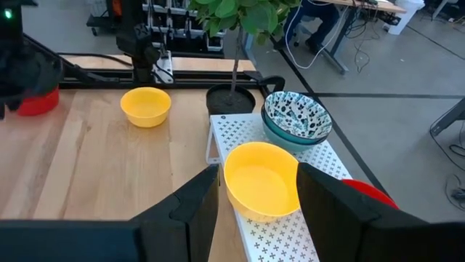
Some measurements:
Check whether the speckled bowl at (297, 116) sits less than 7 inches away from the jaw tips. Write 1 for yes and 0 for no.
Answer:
0
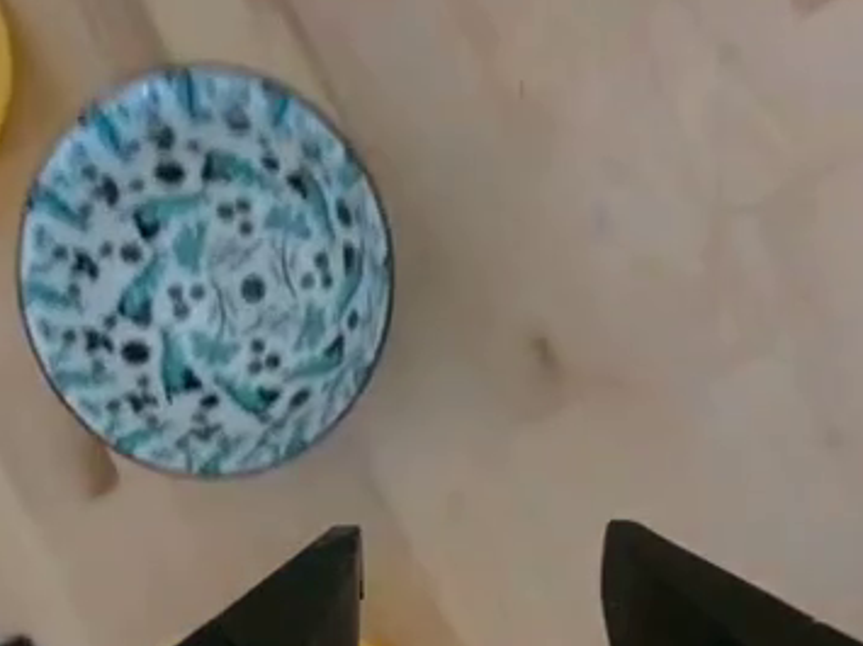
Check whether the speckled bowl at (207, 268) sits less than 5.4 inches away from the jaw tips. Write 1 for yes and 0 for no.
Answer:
0
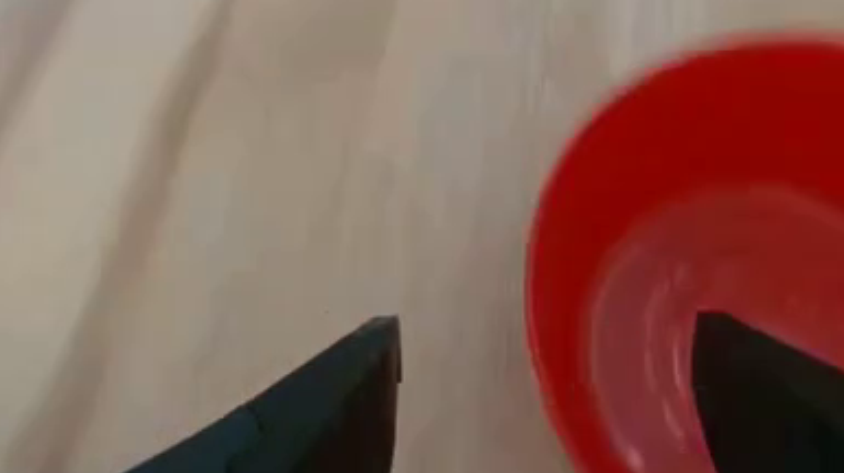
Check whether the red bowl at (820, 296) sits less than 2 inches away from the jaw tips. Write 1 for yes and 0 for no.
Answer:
0
